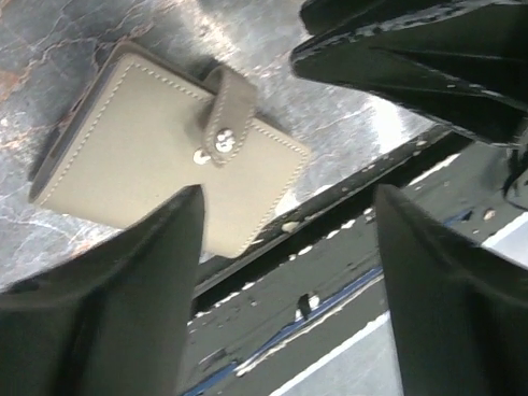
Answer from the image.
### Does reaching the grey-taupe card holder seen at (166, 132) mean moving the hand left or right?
left

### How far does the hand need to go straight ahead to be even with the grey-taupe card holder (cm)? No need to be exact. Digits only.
5

